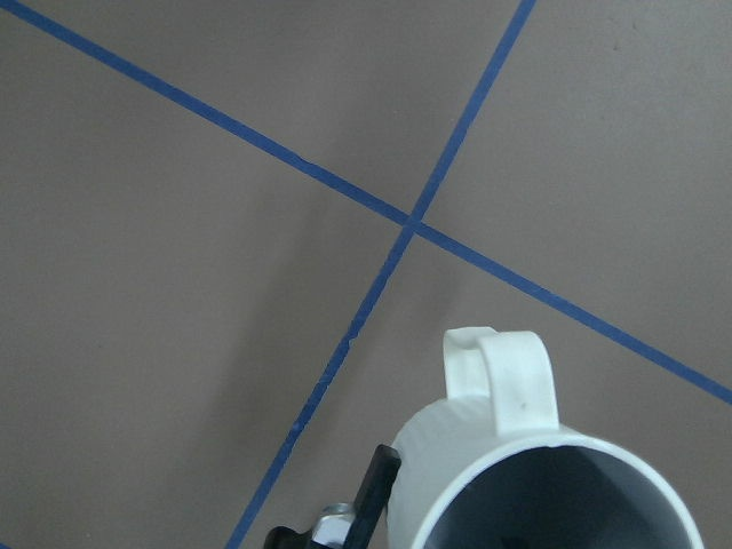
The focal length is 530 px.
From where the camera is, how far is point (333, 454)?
424 millimetres

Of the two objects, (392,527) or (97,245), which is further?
(97,245)

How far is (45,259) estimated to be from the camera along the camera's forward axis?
41.3cm

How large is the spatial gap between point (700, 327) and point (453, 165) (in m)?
0.230

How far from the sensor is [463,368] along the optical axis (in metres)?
0.231

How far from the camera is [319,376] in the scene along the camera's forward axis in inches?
16.48

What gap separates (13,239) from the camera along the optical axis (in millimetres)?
412

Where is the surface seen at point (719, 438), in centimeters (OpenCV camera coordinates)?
(28.0, 12.8, 42.0)

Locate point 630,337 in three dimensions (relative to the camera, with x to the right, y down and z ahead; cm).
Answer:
(20.6, 4.7, 41.4)

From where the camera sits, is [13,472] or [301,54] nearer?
[301,54]

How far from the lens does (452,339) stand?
0.783 feet

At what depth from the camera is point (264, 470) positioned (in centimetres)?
42.6

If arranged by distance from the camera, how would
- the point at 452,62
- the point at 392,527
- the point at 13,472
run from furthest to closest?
the point at 13,472
the point at 452,62
the point at 392,527

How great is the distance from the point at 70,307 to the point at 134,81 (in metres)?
0.181

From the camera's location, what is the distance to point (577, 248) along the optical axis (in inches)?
16.08

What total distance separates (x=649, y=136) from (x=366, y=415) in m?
0.304

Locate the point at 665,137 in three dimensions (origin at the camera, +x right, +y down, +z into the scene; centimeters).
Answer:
(22.5, -10.6, 40.0)

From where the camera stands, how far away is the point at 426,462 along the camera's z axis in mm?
191

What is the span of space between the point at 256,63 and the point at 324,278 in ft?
0.556

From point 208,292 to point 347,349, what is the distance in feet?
0.382

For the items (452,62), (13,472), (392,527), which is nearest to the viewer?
(392,527)

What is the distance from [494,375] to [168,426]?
0.320 metres

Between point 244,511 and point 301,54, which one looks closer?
point 301,54
